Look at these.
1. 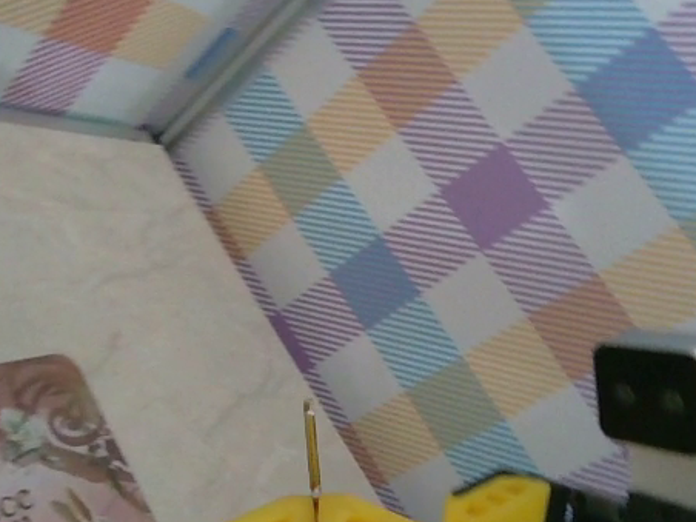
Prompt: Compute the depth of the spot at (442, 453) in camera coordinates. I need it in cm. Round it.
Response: In this image, the depth of the spot at (442, 453) is roughly 74 cm.

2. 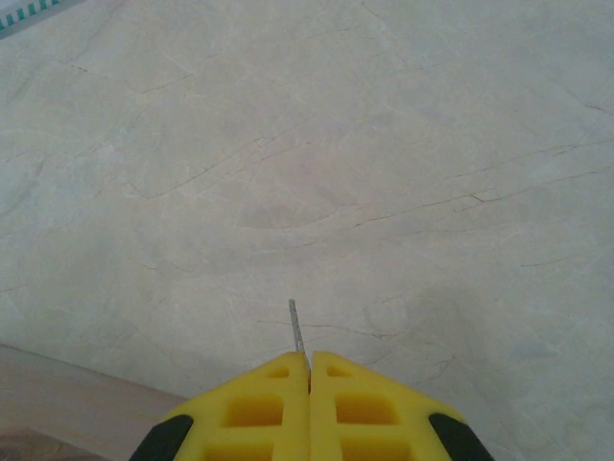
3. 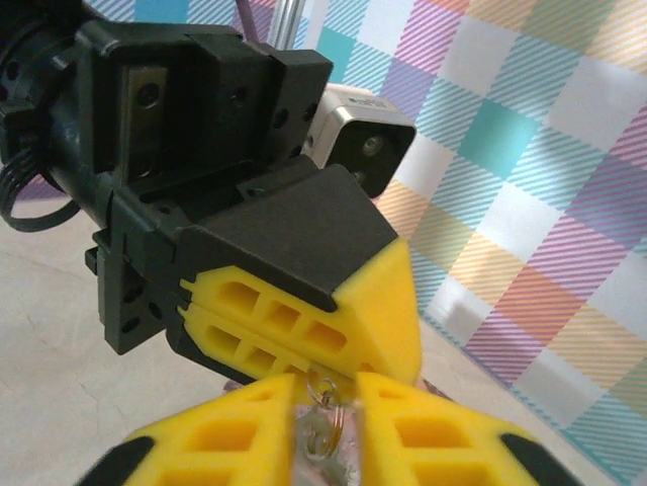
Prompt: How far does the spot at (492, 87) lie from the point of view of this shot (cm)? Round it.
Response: Relative to the camera, the spot at (492, 87) sits at a depth of 56 cm.

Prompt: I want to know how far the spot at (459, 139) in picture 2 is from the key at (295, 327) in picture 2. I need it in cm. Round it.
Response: The segment joining the spot at (459, 139) in picture 2 and the key at (295, 327) in picture 2 has a length of 11 cm.

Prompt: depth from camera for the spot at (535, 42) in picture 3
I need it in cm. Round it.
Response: The spot at (535, 42) in picture 3 is at a depth of 51 cm.

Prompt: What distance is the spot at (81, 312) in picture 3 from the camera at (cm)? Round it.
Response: Measured from the camera, the spot at (81, 312) in picture 3 is 46 cm away.

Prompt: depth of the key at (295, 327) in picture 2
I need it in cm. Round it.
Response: The z-distance from the camera to the key at (295, 327) in picture 2 is 16 cm.

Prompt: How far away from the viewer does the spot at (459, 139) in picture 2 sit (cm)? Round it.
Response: Seen from the camera, the spot at (459, 139) in picture 2 lies at a depth of 16 cm.

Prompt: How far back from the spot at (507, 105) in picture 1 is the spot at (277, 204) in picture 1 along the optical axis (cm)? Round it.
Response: The depth of the spot at (277, 204) in picture 1 exceeds that of the spot at (507, 105) in picture 1 by 12 cm.

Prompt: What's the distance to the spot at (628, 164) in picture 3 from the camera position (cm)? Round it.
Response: The distance from the camera to the spot at (628, 164) in picture 3 is 47 cm.

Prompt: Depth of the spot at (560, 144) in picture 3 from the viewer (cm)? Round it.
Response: From where the picture was taken, the spot at (560, 144) in picture 3 is about 52 cm away.

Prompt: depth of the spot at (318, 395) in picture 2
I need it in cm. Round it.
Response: The z-distance from the camera to the spot at (318, 395) in picture 2 is 7 cm.

